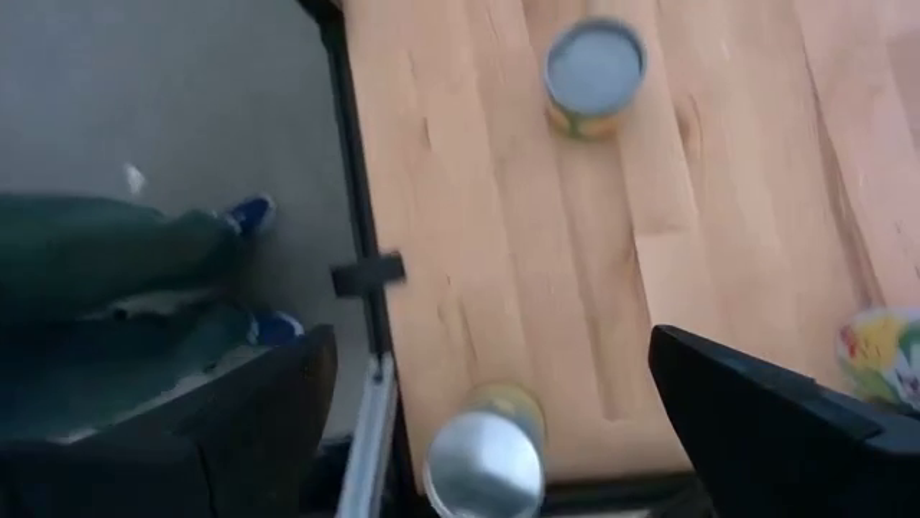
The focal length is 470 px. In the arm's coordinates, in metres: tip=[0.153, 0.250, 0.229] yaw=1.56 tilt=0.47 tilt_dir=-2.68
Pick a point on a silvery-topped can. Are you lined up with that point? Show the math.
Silvery-topped can: pixel (595, 56)
Going straight down, the gripper lands at: (545, 307)
Error right in the picture ≈ 0.035 m
Error up in the picture ≈ 0.161 m
Picture right, in the arm's axes = (cos(yaw), sin(yaw)) = (cos(1.56), sin(1.56)) = (0.011, 1.000)
Picture up, in the arm's axes = (-sin(yaw), cos(yaw)) = (-1.000, 0.011)
Move = error right × picture right + error up × picture up = 0.035 × (0.011, 1.000) + 0.161 × (-1.000, 0.011) = (-0.161, 0.037) m
Target = tip + move = (0.153, 0.250) + (-0.161, 0.037) = (-0.008, 0.287) m
Distance to move = √((-0.161)² + 0.037²) = 0.165 m
Lined up (within 0.02 m)? 0.165 ≥ 0.02, so no
